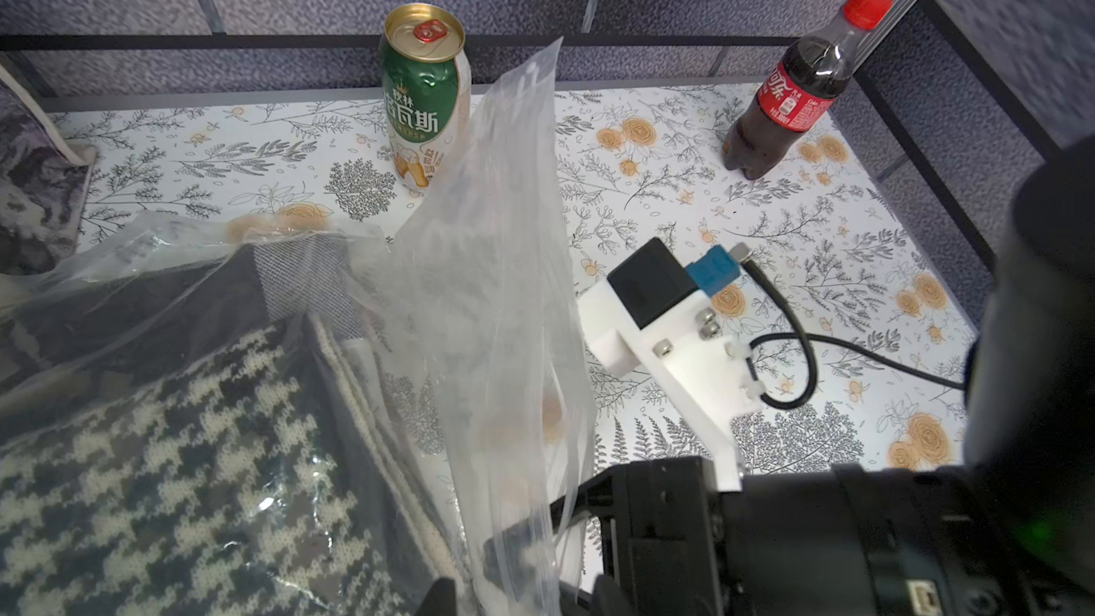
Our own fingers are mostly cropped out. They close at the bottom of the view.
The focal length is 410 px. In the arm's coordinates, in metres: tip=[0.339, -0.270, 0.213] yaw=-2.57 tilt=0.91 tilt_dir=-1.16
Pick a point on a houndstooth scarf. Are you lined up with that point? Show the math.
Houndstooth scarf: pixel (147, 506)
Going straight down, the gripper lands at: (456, 572)
Offset right in the image ≈ -0.137 m
Offset up in the image ≈ 0.027 m
Image right, in the arm's axes = (cos(yaw), sin(yaw)) = (cos(-2.57), sin(-2.57)) = (-0.841, -0.541)
Image up, in the arm's axes = (-sin(yaw), cos(yaw)) = (0.541, -0.841)
Move = offset right * image right + offset up * image up = -0.137 * (-0.841, -0.541) + 0.027 * (0.541, -0.841) = (0.130, 0.051) m
Goal = tip + move = (0.339, -0.270) + (0.130, 0.051) = (0.469, -0.219) m
Distance to move = sqrt(0.130^2 + 0.051^2) = 0.140 m
Lined up (within 0.02 m)? 0.140 >= 0.02, so no
